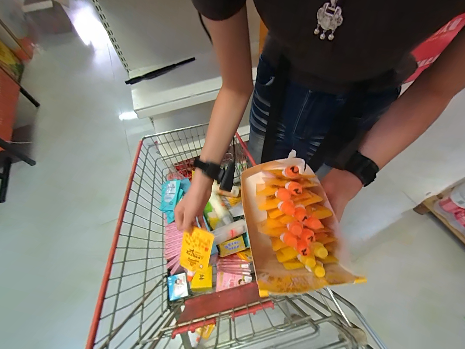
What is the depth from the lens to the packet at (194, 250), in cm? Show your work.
Edge pixels: (195, 226), (195, 272)
Actual size across the view ~ 10.6 cm
Apparent size = 272 - 226 = 46 px
Focal length ~ 200 px
Distance = focal length * actual size / apparent size = 200 * 10.6 / 46 = 46.1 cm
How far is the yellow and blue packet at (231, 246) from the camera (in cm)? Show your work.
Edge pixels: (219, 252), (244, 242)
Actual size across the view ~ 8.9 cm
Apparent size = sqrt((244 - 219)**2 + (252 - 242)**2) = 27 px
Distance = focal length * actual size / apparent size = 200 * 8.9 / 27 = 65.9 cm
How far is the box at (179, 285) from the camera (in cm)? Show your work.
Edge pixels: (175, 274), (179, 299)
Actual size across the view ~ 8.2 cm
Apparent size = sqrt((179 - 175)**2 + (299 - 274)**2) = 25 px
Distance = focal length * actual size / apparent size = 200 * 8.2 / 25 = 65.6 cm
